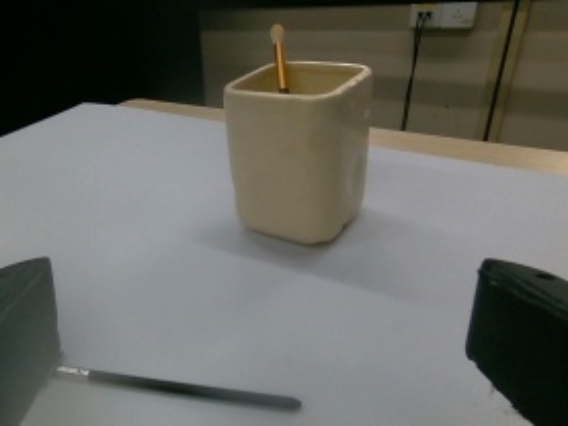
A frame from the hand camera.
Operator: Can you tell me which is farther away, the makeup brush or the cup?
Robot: the makeup brush
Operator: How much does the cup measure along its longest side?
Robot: 0.135 m
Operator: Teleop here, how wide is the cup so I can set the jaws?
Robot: 0.094 m
